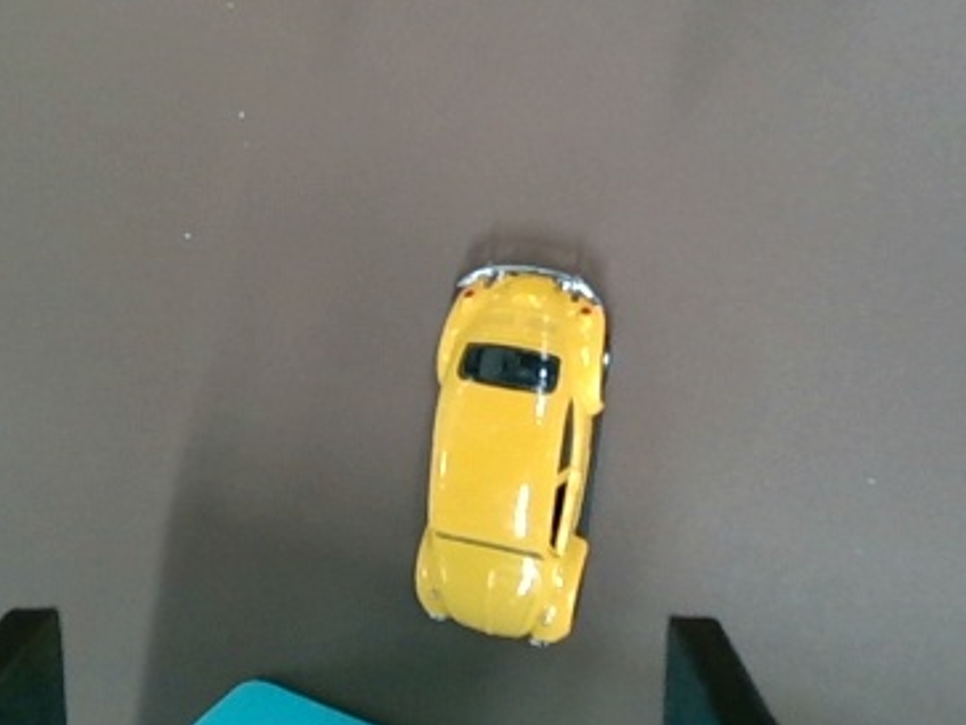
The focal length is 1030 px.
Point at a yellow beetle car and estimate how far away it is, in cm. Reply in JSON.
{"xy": [521, 359], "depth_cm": 26.9}
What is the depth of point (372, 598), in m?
0.33
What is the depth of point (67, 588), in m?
0.36
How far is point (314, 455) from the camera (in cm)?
32.3
